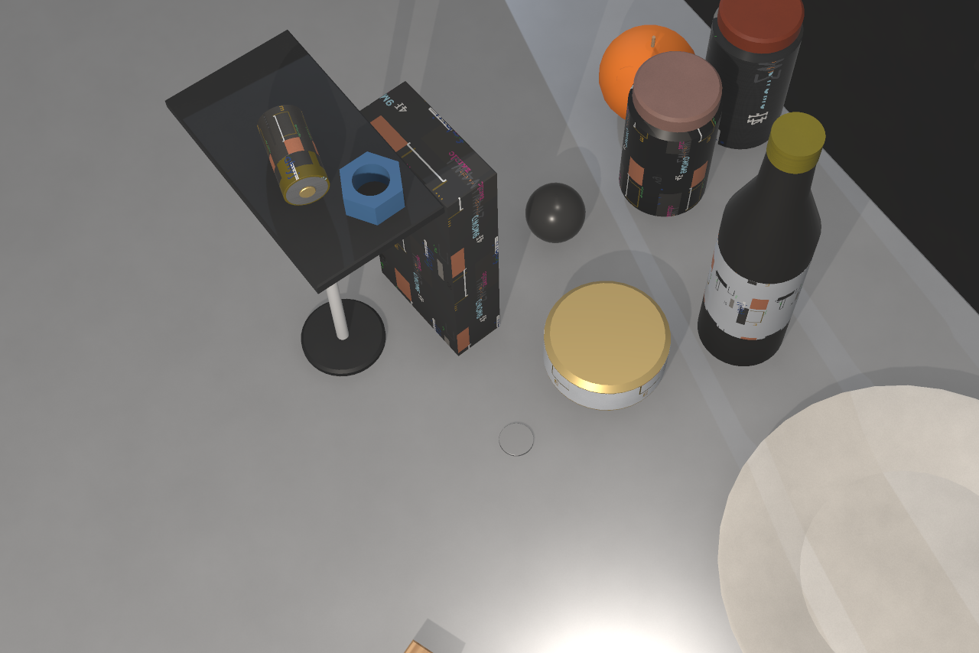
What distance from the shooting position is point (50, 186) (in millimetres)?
1071

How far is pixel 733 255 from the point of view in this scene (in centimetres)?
88.3

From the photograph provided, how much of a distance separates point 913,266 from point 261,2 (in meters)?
0.54

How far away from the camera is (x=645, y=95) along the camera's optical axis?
0.95 m

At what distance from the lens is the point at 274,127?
783 millimetres

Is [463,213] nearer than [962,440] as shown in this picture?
Yes

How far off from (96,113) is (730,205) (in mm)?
503

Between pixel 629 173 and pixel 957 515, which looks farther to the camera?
pixel 629 173

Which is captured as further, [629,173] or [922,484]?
[629,173]

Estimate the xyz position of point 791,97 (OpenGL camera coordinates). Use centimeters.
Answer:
(34.3, 26.0, -164.6)

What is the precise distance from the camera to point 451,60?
1.12m

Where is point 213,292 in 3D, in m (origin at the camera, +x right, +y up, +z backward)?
(-0.195, 0.024, -1.027)

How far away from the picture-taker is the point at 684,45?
1048 millimetres

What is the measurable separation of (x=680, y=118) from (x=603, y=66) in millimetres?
130

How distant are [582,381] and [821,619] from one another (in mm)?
213

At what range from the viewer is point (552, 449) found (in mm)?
967

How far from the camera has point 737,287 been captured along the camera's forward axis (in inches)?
35.70
